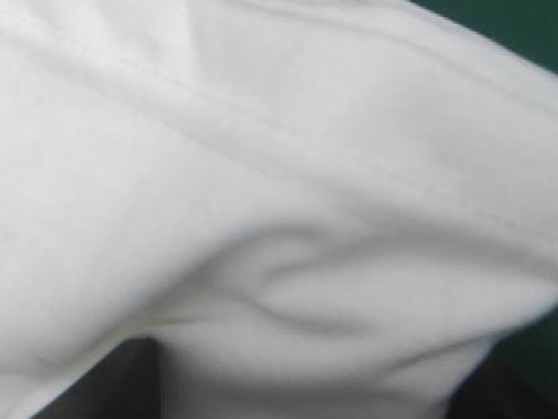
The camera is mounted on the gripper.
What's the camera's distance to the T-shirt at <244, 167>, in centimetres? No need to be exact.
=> 11
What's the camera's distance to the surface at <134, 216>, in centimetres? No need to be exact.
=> 11
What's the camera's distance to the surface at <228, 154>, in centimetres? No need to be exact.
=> 11
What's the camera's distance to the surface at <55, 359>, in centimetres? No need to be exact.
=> 13
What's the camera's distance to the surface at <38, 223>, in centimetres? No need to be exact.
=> 12
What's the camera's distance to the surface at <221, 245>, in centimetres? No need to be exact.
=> 11
